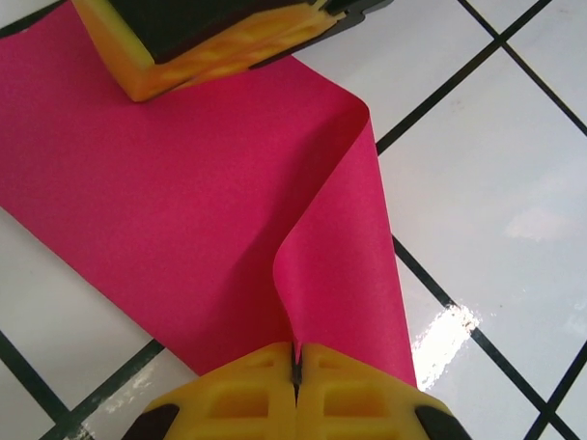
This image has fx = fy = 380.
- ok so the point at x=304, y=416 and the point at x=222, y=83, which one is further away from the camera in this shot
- It would be the point at x=222, y=83.
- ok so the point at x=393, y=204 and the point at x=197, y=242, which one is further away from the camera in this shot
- It would be the point at x=393, y=204.
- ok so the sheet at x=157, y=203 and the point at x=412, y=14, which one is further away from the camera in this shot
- It would be the point at x=412, y=14.
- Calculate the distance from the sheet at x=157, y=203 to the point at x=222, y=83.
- Approximately 0.044 m.
